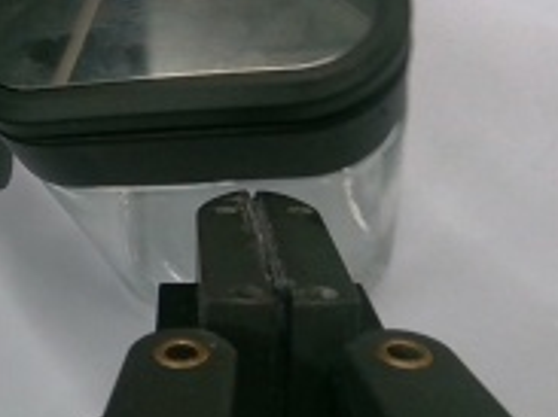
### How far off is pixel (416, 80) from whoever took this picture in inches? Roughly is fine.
~8 inches.

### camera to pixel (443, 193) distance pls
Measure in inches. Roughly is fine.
~7 inches.

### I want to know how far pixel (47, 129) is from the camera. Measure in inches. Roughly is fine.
~4 inches.

